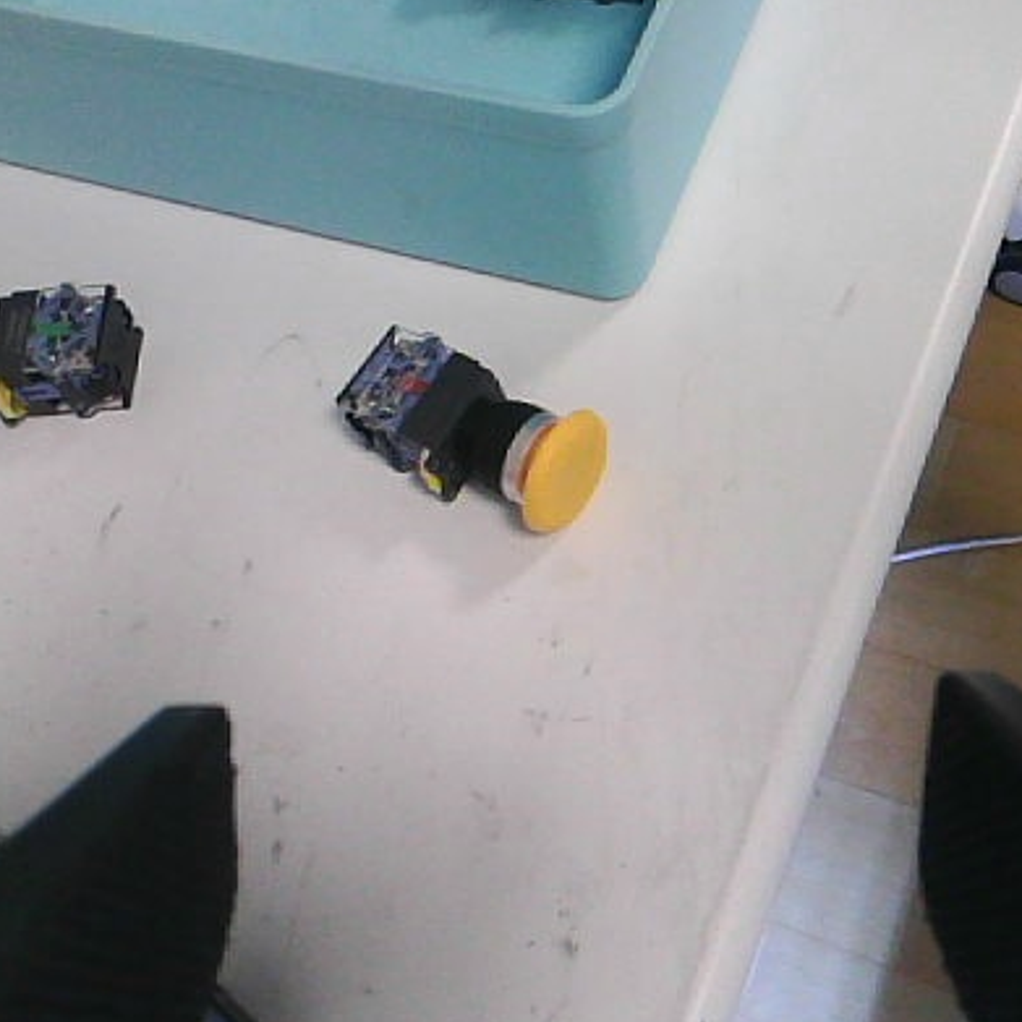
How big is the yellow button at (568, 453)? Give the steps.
Actual span: about 3.8 cm
Endpoints: (543, 533), (583, 411)
Span in pixels = sqrt((583 - 543)^2 + (533 - 411)^2) = 128 px
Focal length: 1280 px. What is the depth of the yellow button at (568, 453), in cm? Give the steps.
Distance = focal length * actual span / span in pixels = 1280 * 3.8 / 128 = 38.0 cm
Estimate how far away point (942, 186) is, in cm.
43.9
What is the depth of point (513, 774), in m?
0.353
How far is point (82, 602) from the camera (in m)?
0.397
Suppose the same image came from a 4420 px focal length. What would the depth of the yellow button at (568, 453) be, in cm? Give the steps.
Distance = focal length * actual span / span in pixels = 4420 * 3.8 / 128 = 131.2 cm
